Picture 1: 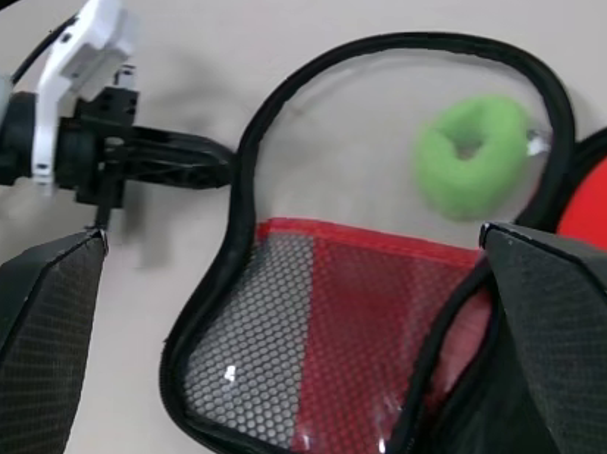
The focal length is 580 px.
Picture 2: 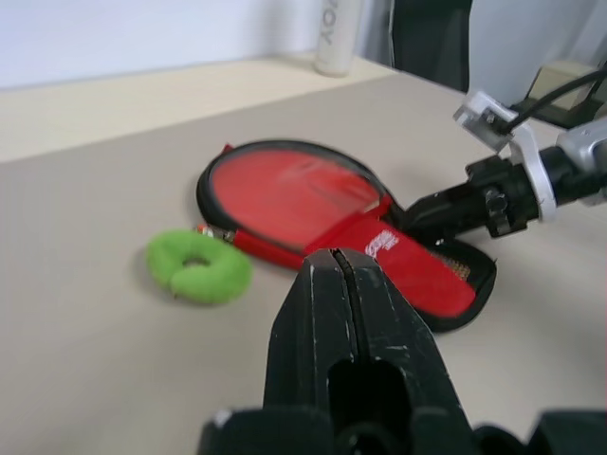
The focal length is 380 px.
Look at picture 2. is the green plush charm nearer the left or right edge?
Left
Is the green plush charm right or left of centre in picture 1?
Right
